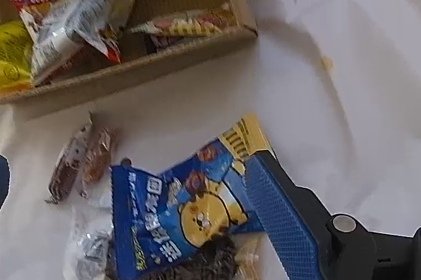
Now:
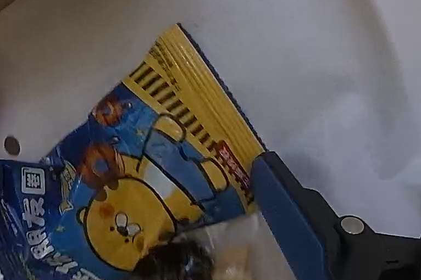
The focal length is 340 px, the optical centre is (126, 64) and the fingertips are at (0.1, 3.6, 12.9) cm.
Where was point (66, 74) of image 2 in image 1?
[174, 128]
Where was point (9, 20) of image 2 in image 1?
[145, 90]
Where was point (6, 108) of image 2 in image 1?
[127, 140]
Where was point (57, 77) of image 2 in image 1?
[168, 128]
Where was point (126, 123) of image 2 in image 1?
[216, 162]
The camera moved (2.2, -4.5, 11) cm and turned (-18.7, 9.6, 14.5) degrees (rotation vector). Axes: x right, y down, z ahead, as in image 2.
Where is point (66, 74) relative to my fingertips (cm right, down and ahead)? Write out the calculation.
In image 1: (174, 128)
Lens distortion: small
Without the rotation = (174, 128) rotated by (18.7, -9.6, -14.5) degrees = (117, 10)
Disparity in y = 10 - 74 = -64 px
Pixels from centre = 10 - 64 = -54 px
Depth = (focal length * move down - pixels from centre * move ahead) / disparity = (340 * (-4.5) - (-54) * 11) / (-64) = (-1530 - (-594)) / (-64) = -936 / (-64) = 14.6 cm
Right of the camera = (x - centre x) * depth / focal length = (66 - 126) * 14.6 / 340 = -2.6 cm
Down from the camera = (y - centre y) * depth / focal length = (74 - 64) * 14.6 / 340 = 0.4 cm
From the fingertips = (right, down, depth) - fingertips = (-2.6, 0.4, 14.6) - (0.1, 3.6, 12.9) = (-2.7, -3.2, 1.7) cm
If I closed now, would that point be between the fingertips? no
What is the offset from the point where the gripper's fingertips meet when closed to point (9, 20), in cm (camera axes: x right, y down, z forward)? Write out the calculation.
In image 1: (145, 90)
Lens distortion: too large to triangulate
Estimated depth ≈ 15.5 cm
Right of the camera ≈ -5.6 cm
Down from the camera ≈ -2.1 cm
From the fingertips = (right, down, depth) - fingertips = (-5.6, -2.1, 15.5) - (0.1, 3.6, 12.9) = (-5.7, -5.7, 2.6) cm
If I closed now, would that point be between the fingertips? no
